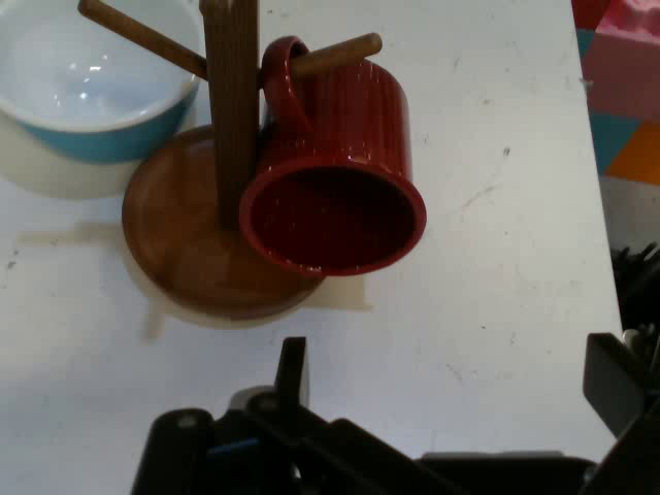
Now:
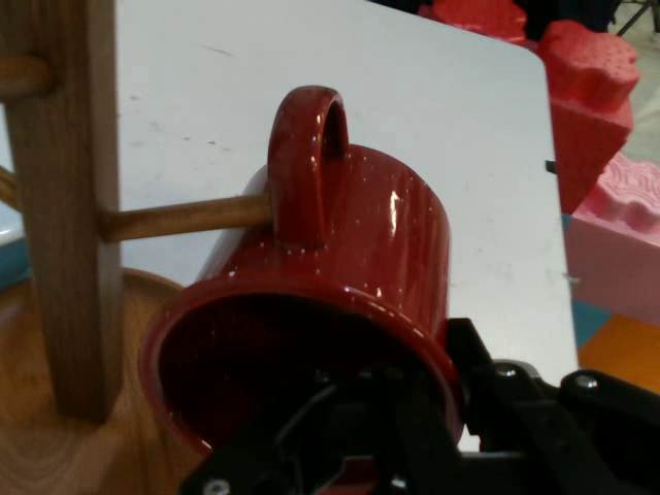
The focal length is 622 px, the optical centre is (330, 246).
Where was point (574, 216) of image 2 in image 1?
[597, 31]
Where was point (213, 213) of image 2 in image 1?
[327, 57]
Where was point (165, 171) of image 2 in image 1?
hidden
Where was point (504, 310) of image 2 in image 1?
[532, 116]
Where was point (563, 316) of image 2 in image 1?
[581, 113]
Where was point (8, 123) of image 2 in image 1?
[205, 15]
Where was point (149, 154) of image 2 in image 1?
hidden
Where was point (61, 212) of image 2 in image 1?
[233, 71]
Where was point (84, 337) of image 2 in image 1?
[243, 161]
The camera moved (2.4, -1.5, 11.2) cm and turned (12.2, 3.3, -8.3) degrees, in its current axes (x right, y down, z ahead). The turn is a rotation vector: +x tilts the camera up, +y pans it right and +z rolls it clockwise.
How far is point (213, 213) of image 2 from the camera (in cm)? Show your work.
Match in image 1: (327, 57)
Lens distortion: small
With the camera's turn undone = (327, 57) rotated by (-12.2, -3.3, 8.3) degrees = (309, 193)
Shift in x = 309 - 213 = 96 px
Pixels from centre = 309 - 330 = -21 px
Depth = (focal length * move right - pixels from centre * move ahead) / shift = (622 * 2.4 - (-21) * 11.2) / 96 = (1492.8 - (-235.2)) / 96 = 1728 / 96 = 18.0 cm
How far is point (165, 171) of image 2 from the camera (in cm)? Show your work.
Match in image 1: hidden, so can't triangulate
Estimated depth: about 42.6 cm
